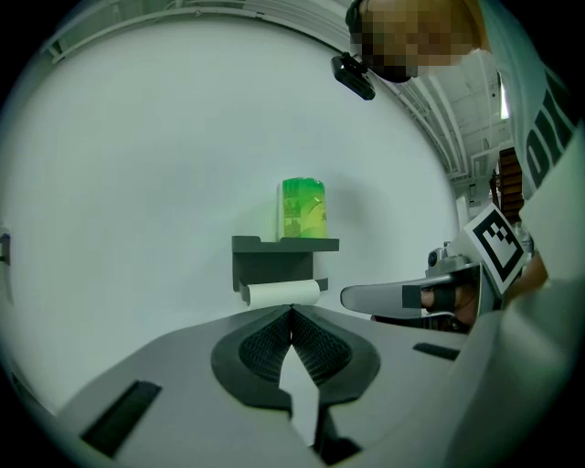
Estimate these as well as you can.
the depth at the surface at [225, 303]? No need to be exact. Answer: Roughly 9 inches from the viewpoint.
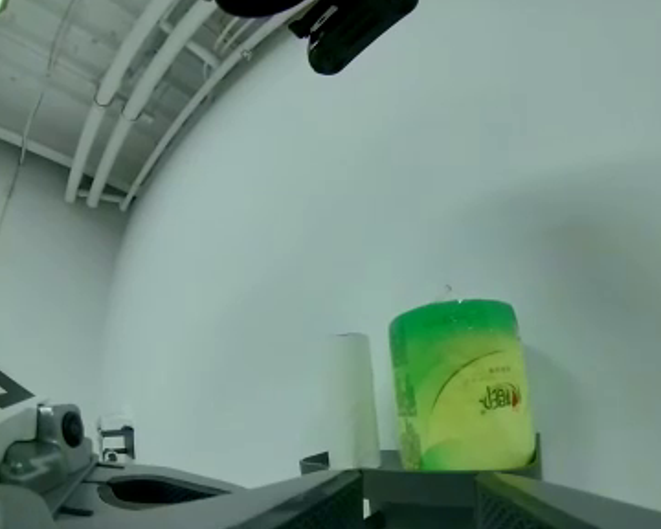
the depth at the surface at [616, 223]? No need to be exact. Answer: Roughly 6 inches from the viewpoint.
